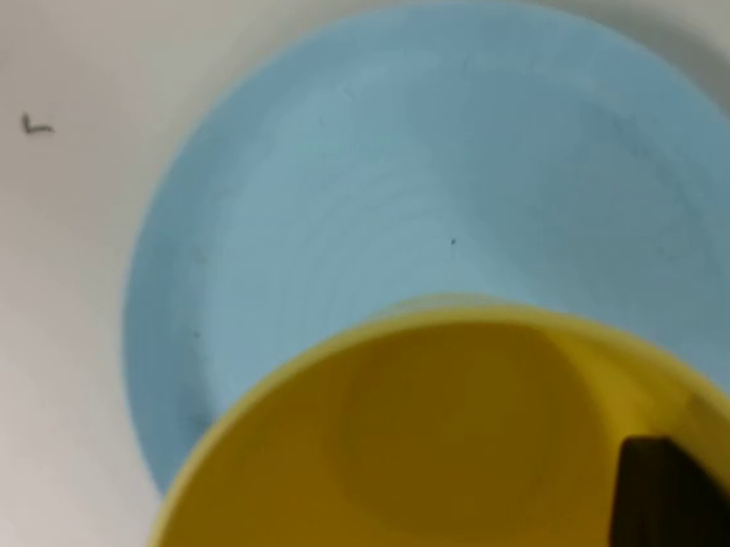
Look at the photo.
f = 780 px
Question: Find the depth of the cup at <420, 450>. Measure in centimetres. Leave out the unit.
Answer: 20.5

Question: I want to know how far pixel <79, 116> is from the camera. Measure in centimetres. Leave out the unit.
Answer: 25.4

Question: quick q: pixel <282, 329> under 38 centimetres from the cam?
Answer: yes

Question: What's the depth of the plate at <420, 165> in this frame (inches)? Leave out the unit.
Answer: 9.0

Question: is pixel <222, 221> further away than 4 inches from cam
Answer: yes

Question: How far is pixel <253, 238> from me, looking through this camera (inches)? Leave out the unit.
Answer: 9.4

